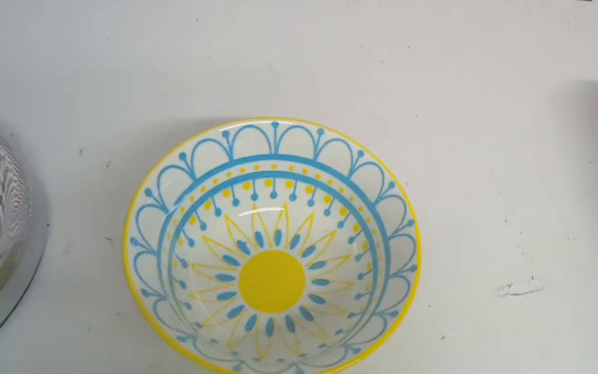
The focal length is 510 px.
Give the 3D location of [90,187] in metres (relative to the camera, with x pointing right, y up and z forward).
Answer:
(-0.107, 0.001, 0.301)

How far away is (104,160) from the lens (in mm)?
313

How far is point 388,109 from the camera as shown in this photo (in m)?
0.369

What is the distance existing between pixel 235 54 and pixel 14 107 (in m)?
0.136

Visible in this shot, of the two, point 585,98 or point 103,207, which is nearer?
point 103,207

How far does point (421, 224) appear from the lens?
314 millimetres

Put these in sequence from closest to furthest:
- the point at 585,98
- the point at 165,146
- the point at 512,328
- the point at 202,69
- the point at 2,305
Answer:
the point at 2,305 → the point at 512,328 → the point at 165,146 → the point at 202,69 → the point at 585,98

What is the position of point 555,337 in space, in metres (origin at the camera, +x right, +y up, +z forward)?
(0.150, -0.082, 0.282)

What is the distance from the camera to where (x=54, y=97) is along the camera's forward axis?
0.336m

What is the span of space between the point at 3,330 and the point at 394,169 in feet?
0.712

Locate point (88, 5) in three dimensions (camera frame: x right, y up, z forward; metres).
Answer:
(-0.145, 0.122, 0.389)

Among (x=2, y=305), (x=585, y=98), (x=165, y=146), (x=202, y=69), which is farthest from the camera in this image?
(x=585, y=98)

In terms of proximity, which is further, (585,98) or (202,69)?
(585,98)

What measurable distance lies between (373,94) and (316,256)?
145mm

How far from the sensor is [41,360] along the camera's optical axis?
0.251 meters

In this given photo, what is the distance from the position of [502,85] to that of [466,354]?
0.749 feet

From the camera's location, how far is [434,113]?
0.373m

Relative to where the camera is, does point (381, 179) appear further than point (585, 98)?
No

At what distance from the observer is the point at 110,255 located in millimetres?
282

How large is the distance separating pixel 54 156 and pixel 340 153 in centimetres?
15.8

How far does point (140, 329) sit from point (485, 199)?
0.217 meters

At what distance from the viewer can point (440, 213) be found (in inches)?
12.61

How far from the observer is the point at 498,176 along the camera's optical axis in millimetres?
345
